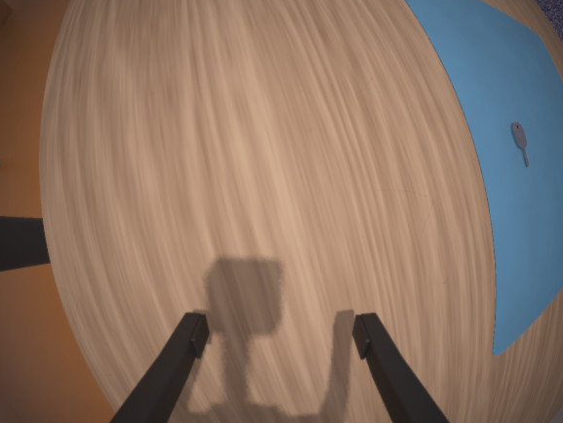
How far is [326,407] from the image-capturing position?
0.399ft

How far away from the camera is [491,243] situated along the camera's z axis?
13.9 centimetres

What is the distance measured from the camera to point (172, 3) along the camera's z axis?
127 millimetres

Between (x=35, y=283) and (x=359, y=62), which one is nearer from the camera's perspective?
(x=359, y=62)

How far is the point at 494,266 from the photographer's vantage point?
0.456 ft

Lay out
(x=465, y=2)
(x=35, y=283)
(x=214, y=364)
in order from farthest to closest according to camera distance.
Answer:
(x=35, y=283), (x=465, y=2), (x=214, y=364)

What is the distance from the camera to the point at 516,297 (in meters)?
0.140

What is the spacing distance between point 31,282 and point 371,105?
4.555ft

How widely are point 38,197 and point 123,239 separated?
115.8 cm

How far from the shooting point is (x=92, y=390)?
678mm

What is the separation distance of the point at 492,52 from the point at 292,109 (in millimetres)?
252

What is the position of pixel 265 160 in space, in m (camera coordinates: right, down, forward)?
(-0.008, -0.027, 0.127)

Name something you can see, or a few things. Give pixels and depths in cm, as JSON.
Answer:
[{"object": "key", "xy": [519, 139], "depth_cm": 14.6}]

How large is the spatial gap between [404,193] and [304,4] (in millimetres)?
153

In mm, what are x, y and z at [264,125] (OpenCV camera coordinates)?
(-9, -47, 128)

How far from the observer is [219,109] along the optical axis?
0.126m

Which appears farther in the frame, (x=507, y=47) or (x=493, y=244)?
(x=507, y=47)

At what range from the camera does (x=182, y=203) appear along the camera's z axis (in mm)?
122
